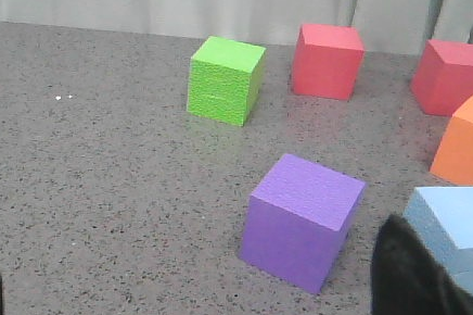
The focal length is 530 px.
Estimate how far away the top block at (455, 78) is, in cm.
58.6
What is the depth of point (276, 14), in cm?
68.4
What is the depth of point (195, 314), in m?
0.338
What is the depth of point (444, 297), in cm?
8.0
